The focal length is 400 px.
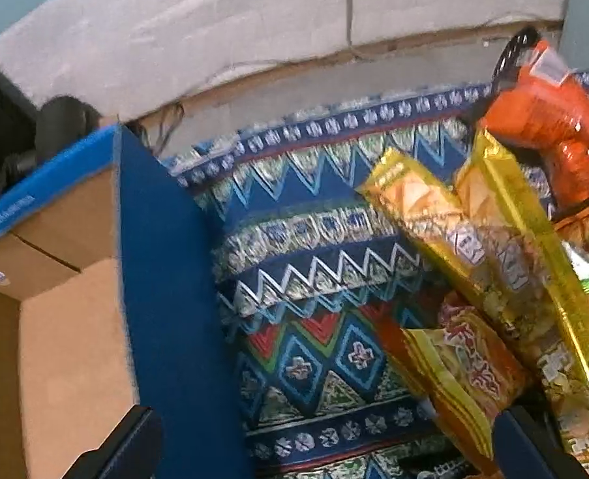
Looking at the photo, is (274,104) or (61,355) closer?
(61,355)

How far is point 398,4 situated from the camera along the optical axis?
735 millimetres

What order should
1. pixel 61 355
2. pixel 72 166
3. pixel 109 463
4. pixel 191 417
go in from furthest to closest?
1. pixel 61 355
2. pixel 72 166
3. pixel 191 417
4. pixel 109 463

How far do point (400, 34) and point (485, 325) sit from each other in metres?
0.819

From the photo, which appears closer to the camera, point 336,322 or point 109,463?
point 109,463

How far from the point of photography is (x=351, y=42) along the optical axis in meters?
0.817

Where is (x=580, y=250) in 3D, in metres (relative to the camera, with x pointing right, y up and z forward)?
(0.168, -0.001, 0.193)

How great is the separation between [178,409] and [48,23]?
2.620ft

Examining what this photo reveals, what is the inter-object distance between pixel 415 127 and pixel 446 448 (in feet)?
0.722

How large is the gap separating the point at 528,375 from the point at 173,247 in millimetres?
213

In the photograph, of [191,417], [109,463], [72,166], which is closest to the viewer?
[109,463]

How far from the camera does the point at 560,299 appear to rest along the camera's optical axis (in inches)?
6.37

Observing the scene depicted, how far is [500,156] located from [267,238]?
0.151m

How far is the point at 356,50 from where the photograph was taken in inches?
32.78

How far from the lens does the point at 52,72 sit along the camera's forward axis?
69.4 centimetres

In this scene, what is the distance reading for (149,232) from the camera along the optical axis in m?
0.193

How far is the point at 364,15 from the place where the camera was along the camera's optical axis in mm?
755

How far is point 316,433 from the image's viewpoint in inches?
7.98

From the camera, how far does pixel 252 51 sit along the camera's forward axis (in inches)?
31.46

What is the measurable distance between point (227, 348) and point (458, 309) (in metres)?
0.143

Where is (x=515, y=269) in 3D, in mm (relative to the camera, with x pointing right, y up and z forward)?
(117, -13, 189)

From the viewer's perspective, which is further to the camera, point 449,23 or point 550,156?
point 449,23

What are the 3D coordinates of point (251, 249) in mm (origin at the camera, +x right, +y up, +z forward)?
(-28, -6, 258)
